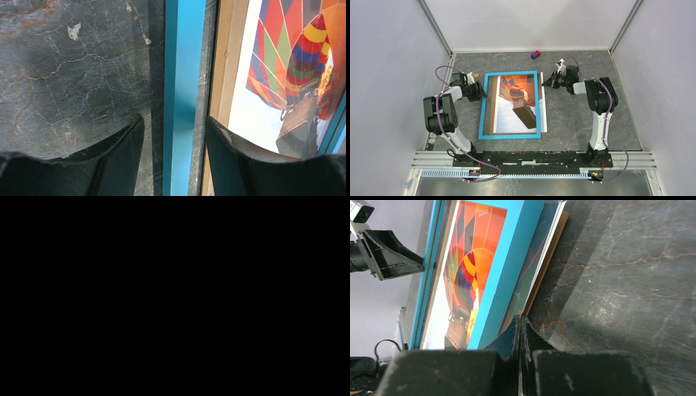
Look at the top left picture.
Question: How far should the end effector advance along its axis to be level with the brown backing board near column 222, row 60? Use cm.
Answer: 5.1

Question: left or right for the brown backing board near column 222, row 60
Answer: right

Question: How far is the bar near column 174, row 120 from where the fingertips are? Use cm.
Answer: 0.9

